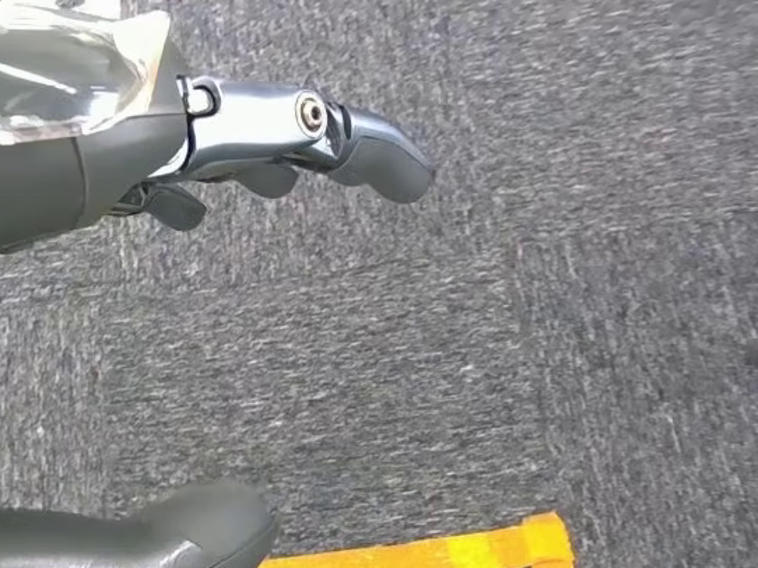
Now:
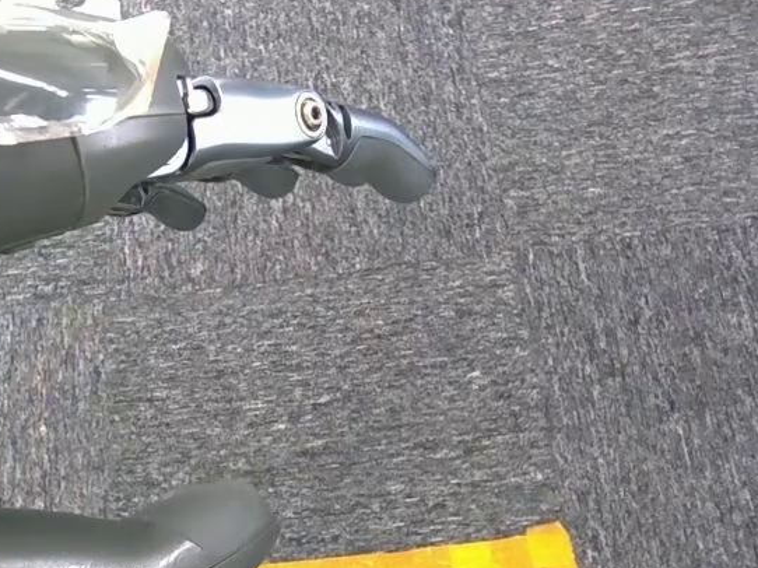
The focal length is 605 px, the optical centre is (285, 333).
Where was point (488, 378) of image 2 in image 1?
[481, 371]
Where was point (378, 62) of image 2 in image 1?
[367, 66]
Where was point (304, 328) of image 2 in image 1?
[299, 325]
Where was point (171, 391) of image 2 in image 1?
[168, 390]
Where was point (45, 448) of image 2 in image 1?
[43, 449]
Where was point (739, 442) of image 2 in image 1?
[727, 429]
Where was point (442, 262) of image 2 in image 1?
[434, 259]
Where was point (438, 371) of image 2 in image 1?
[432, 365]
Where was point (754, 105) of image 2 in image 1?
[731, 103]
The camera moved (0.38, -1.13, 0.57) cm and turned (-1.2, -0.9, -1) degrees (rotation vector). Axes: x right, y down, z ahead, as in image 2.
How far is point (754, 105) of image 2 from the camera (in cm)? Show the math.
Same point in image 1: (731, 103)
Lens distortion: too large to triangulate
Estimated depth: about 49.6 cm
